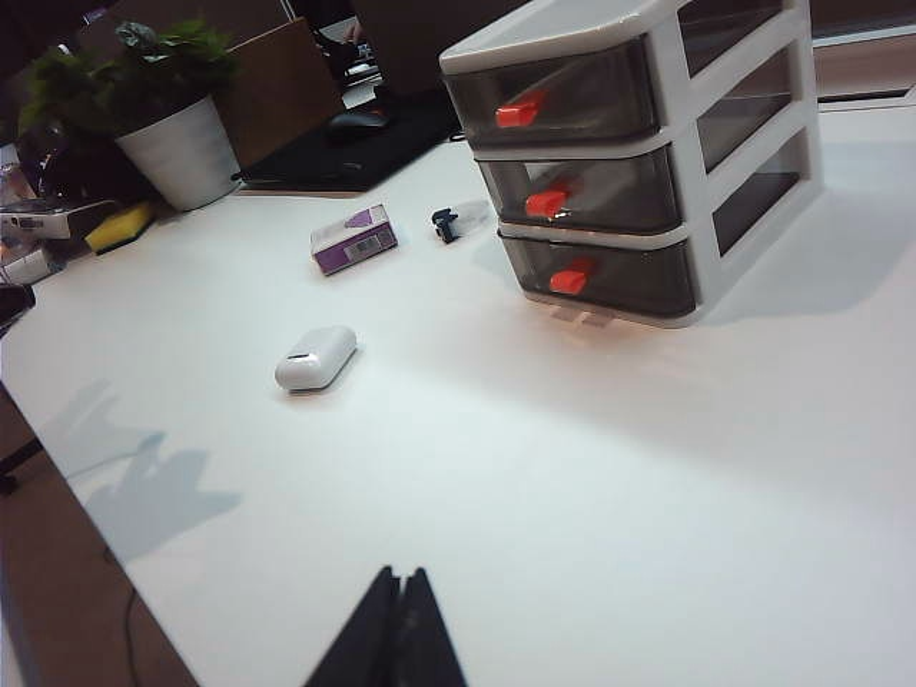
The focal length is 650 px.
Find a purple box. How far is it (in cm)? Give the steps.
Pixel: (341, 244)
Edges: (312, 256), (389, 224)
Span in pixels = sqrt((389 - 312)^2 + (256 - 224)^2) = 83 px
True span ≈ 7.3 cm
Distance from the camera = focal length * true span / span in pixels = 650 * 7.3 / 83 = 57.2 cm
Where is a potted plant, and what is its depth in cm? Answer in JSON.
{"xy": [145, 99], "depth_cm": 92.2}
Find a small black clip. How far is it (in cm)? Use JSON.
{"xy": [444, 218], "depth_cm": 55.7}
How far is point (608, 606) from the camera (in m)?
0.232
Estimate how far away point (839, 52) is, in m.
0.594
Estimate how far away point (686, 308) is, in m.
0.341
